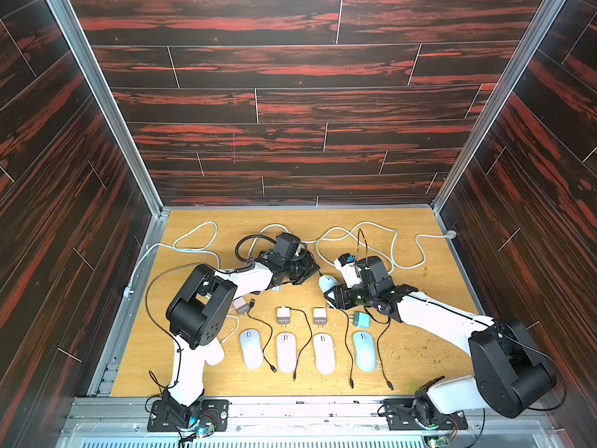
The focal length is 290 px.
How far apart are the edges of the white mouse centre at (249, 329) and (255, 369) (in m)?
0.111
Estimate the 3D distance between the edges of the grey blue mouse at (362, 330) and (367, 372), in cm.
11.1
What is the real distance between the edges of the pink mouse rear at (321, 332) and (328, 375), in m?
0.117
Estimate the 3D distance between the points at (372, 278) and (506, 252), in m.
0.484
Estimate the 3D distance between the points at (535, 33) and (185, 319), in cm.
108.6
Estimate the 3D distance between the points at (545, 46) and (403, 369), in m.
0.944
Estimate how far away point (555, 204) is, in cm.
71.2
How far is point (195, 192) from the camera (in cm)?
119.2
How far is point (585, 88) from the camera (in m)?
0.639
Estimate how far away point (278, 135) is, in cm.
98.2
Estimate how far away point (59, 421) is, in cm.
72.7
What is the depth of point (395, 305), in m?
0.632
